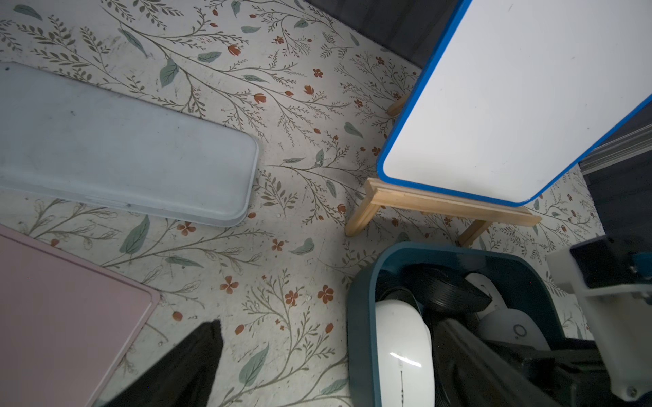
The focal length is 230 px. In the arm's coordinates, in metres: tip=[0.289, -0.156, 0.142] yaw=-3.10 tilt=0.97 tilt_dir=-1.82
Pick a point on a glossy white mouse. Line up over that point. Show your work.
Glossy white mouse: at (402, 348)
Where the gripper would land: (270, 325)
Error right in the image ~ 0.097 m
Error up in the image ~ -0.016 m
Image right, in the arm's axes = (cos(yaw), sin(yaw)) = (cos(-3.10), sin(-3.10)) = (-0.999, -0.042)
Image up, in the arm's axes = (-sin(yaw), cos(yaw)) = (0.042, -0.999)
Move = error right * image right + error up * image up = 0.097 * (-0.999, -0.042) + (-0.016) * (0.042, -0.999) = (-0.098, 0.012) m
Goal = tip + move = (0.289, -0.156) + (-0.098, 0.012) = (0.191, -0.144) m
Length of the move = sqrt((-0.098)**2 + 0.012**2) = 0.099 m
Lined up to begin with (within 0.02 m)? 0.099 >= 0.02, so no
